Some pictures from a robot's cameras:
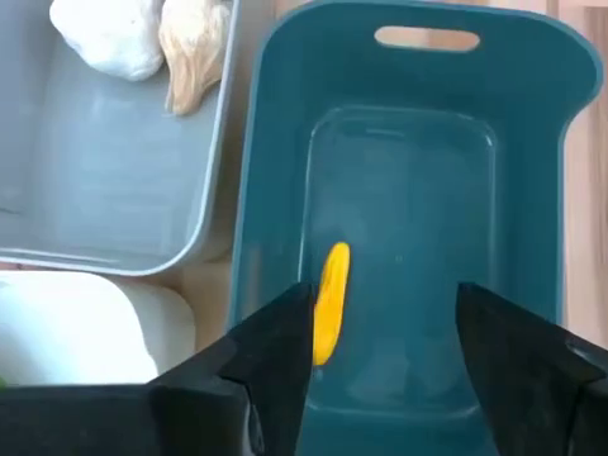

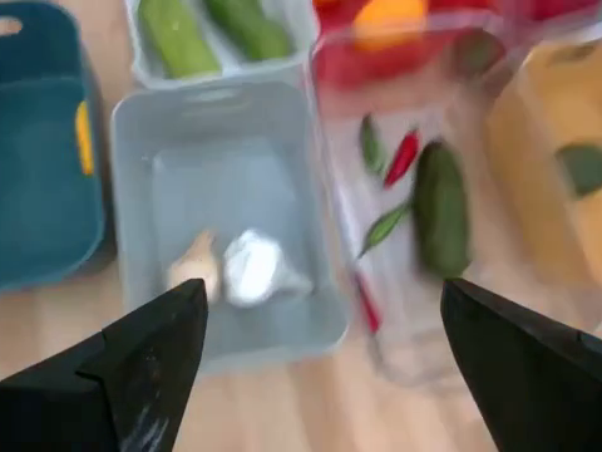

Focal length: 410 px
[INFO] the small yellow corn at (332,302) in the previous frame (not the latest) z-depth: 21.4 centimeters.
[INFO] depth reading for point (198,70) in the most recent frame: 32.7 centimeters.
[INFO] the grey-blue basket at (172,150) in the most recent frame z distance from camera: 34.9 centimeters.
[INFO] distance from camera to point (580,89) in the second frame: 40.1 centimeters.
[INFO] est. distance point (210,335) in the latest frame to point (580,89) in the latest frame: 41.4 centimeters.
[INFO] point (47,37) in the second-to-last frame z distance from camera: 25.5 centimeters.
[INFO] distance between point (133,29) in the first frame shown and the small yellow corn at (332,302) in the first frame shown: 17.4 centimeters.
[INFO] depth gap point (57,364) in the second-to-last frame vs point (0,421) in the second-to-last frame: 19.7 centimeters.
